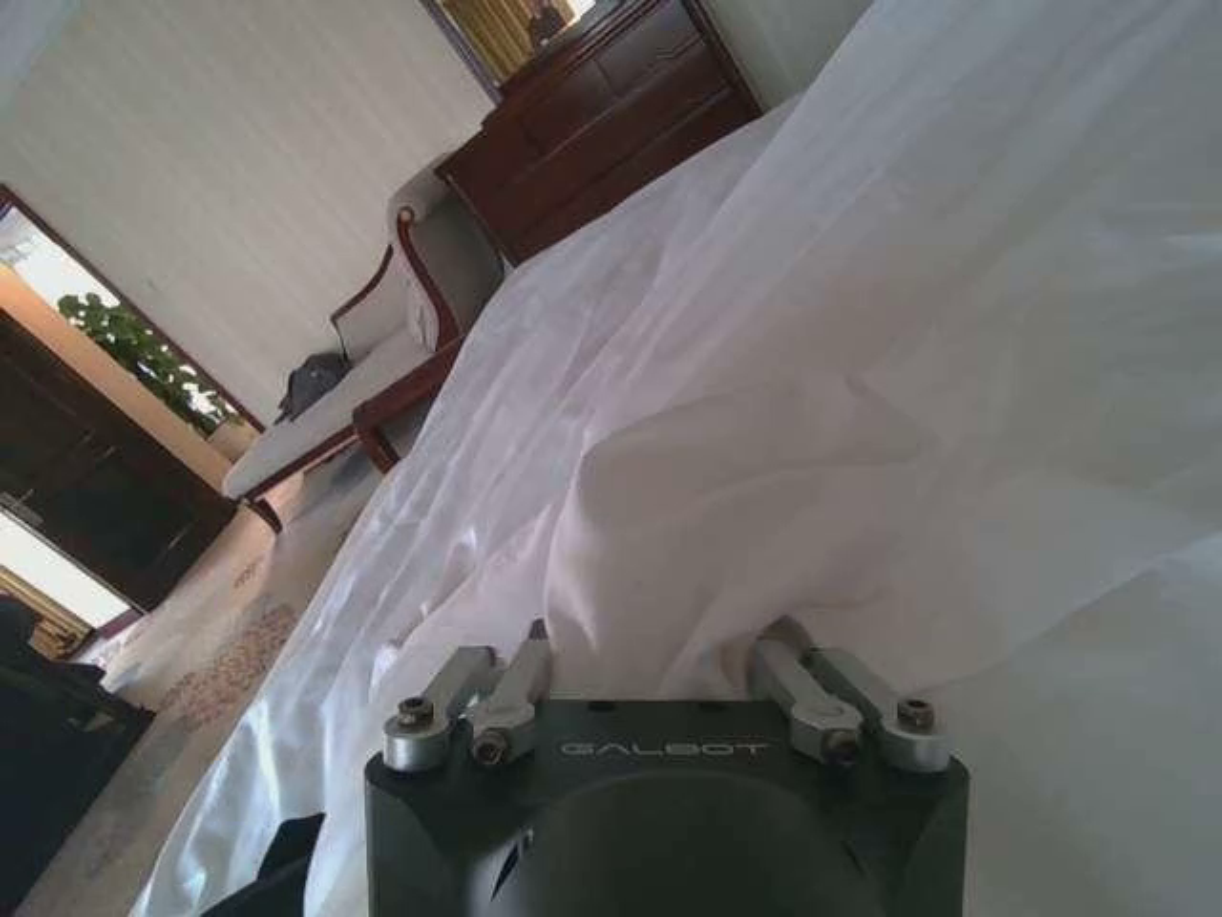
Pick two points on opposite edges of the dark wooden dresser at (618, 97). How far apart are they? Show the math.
Real size ≈ 111.5 cm
Edges: (464, 196), (717, 35)
Size in the image = √((717 - 464)² + (196 - 35)²) = 300 px
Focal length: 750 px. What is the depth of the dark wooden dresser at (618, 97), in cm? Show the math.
Distance = focal length × real size / size in the image = 750 × 111.5 / 300 = 278.8 cm
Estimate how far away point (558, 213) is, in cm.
297.5
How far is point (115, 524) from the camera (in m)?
4.41
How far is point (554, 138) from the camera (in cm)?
281.4
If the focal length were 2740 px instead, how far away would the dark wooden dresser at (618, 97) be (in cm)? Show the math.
Distance = focal length × real size / size in the image = 2740 × 111.5 / 300 = 1018.4 cm
